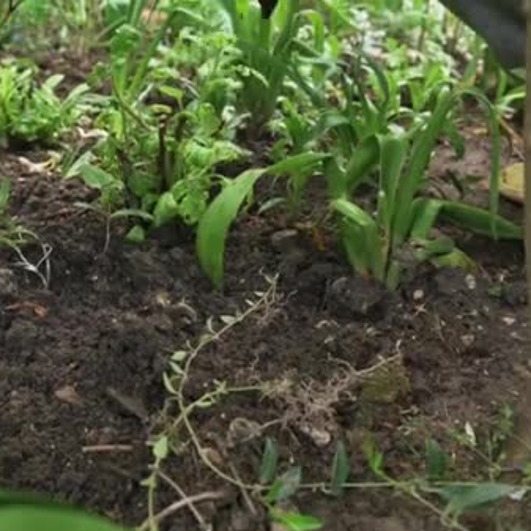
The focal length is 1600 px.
The z-distance from the camera to the broad green leaf at x=419, y=163 is 5.7ft.
The green leafy plant at x=404, y=204 has a depth from the camera of 5.8ft.
Measured across, the green leafy plant at x=404, y=204 comes to 0.8ft.
